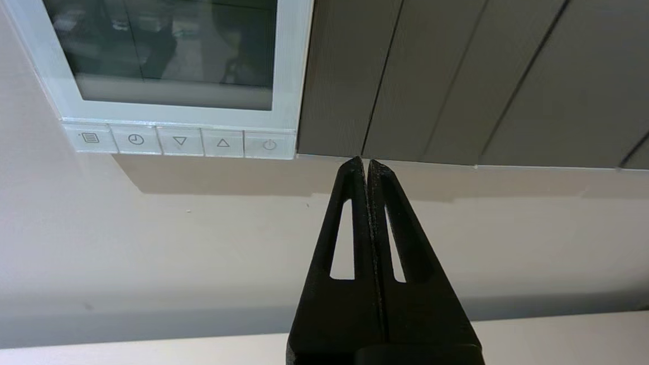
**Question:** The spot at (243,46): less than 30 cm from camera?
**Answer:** yes

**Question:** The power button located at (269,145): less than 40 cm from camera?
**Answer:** yes

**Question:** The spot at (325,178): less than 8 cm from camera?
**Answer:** no

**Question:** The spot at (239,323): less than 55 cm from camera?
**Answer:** yes

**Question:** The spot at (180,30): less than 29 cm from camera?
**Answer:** yes

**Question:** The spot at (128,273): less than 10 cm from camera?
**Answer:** no

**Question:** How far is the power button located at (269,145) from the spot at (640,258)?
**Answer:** 34.6 cm

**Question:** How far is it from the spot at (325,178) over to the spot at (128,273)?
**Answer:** 15.3 cm

